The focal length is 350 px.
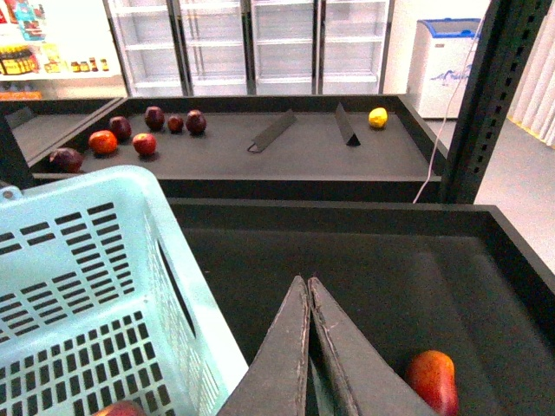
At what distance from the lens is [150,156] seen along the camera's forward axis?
107.4 cm

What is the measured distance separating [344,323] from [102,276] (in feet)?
1.297

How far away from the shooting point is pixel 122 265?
409 millimetres

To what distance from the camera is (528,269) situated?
0.605 m

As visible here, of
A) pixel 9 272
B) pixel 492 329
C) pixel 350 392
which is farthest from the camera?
pixel 492 329

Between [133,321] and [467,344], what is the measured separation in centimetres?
50.2

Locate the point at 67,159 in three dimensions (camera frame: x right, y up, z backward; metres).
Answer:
(-0.621, 0.157, -1.011)

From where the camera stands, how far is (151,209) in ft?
1.028

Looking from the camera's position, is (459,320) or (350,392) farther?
(459,320)

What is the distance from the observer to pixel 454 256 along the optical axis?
0.715 metres

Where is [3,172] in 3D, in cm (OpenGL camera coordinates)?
(-65.7, 9.5, -82.1)

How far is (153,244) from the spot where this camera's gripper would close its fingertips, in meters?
0.266

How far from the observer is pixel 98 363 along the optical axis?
40.3 centimetres

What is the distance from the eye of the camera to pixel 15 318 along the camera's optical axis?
38.0 centimetres

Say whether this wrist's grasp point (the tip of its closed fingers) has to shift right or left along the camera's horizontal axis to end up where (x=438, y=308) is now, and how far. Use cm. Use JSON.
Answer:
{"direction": "right", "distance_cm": 27.6}

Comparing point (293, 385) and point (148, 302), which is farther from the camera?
point (148, 302)

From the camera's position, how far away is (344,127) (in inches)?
45.13

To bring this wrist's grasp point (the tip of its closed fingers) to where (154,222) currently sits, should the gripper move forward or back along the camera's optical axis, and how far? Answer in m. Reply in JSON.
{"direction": "forward", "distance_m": 0.204}

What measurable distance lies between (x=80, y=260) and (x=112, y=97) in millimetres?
1303

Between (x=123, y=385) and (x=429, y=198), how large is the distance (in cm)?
71.3

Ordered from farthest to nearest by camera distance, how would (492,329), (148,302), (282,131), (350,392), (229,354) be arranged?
(282,131) → (492,329) → (148,302) → (229,354) → (350,392)

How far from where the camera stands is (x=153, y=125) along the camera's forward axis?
1.264m

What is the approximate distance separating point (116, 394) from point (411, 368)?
37.9 centimetres

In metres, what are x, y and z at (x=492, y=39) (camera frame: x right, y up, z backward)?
(0.370, 0.298, -0.588)

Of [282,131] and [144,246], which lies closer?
[144,246]

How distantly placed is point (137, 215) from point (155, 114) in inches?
39.44

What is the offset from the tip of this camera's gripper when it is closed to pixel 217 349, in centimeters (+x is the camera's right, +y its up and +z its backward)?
(-4.5, -6.3, -11.3)
